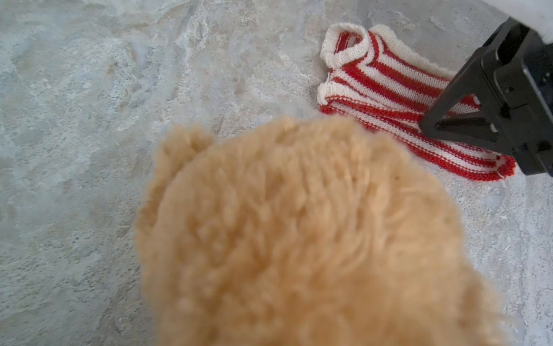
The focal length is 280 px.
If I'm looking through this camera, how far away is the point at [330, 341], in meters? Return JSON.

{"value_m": 0.062}

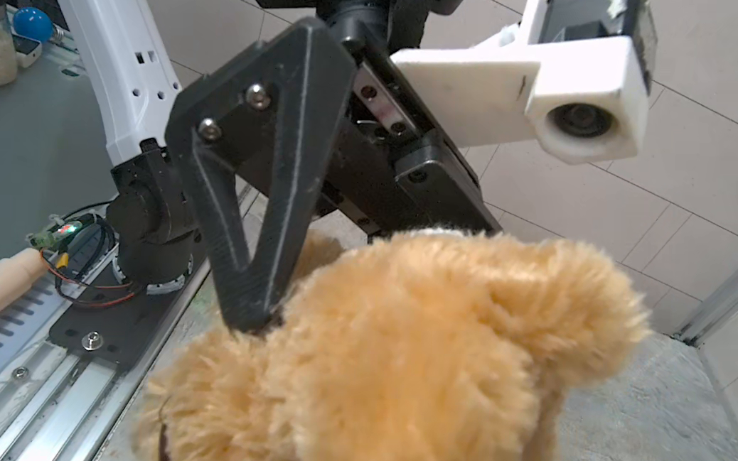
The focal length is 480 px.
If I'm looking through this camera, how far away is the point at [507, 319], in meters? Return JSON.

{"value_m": 0.081}

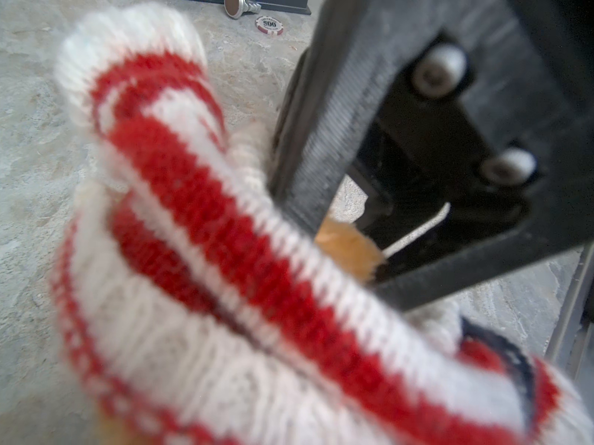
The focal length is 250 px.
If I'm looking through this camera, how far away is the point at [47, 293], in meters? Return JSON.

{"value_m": 0.136}

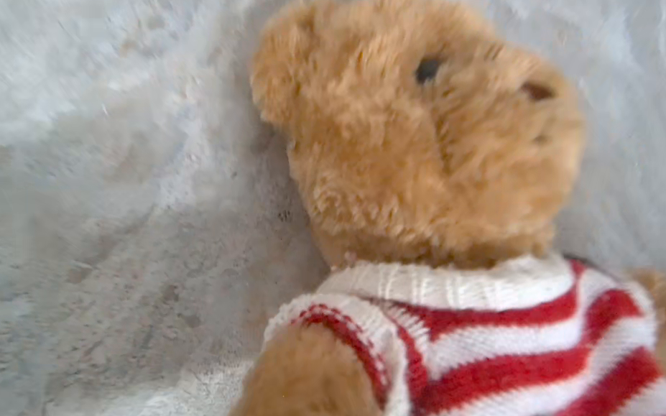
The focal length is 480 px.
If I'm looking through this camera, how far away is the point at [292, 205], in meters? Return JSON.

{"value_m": 0.222}

